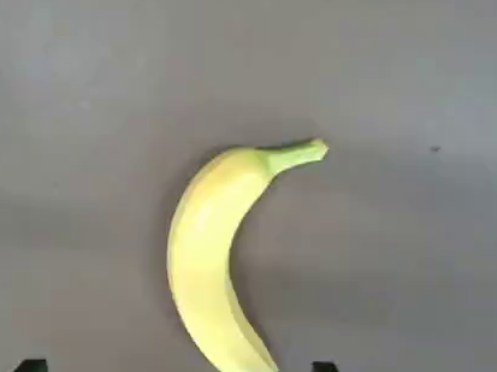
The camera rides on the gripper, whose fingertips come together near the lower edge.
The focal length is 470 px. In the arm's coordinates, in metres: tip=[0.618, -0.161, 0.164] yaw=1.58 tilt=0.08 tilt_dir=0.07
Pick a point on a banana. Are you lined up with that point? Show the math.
Banana: pixel (224, 259)
Spot straight below the gripper: (195, 254)
Offset right in the picture ≈ 0.018 m
Offset up in the picture ≈ -0.004 m
Picture right, in the arm's axes = (cos(yaw), sin(yaw)) = (cos(1.58), sin(1.58)) = (-0.009, 1.000)
Picture up, in the arm's axes = (-sin(yaw), cos(yaw)) = (-1.000, -0.009)
Move = offset right × picture right + offset up × picture up = 0.018 × (-0.009, 1.000) + (-0.004) × (-1.000, -0.009) = (0.004, 0.018) m
Target = tip + move = (0.618, -0.161) + (0.004, 0.018) = (0.622, -0.143) m
Distance to move = √(0.004² + 0.018²) = 0.018 m
Lined up (within 0.02 m)? 0.018 < 0.02, so yes
